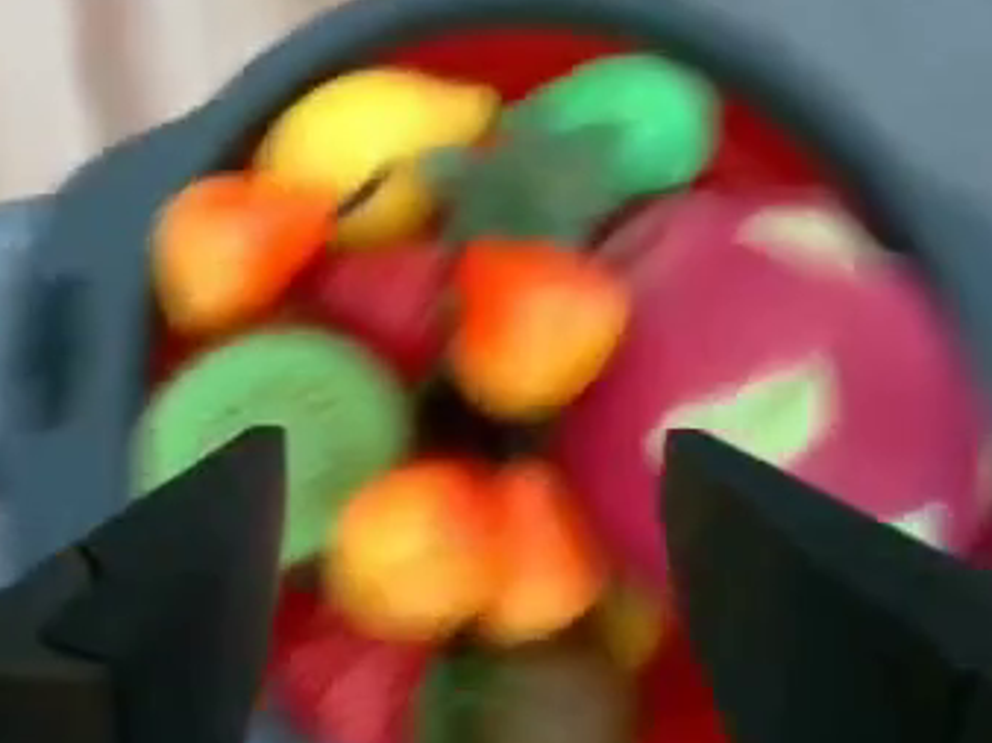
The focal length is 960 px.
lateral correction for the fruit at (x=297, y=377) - Left.
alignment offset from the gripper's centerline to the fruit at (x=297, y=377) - Left by 0.028 m / down by 0.023 m.
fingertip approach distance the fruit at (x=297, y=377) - 0.073 m.
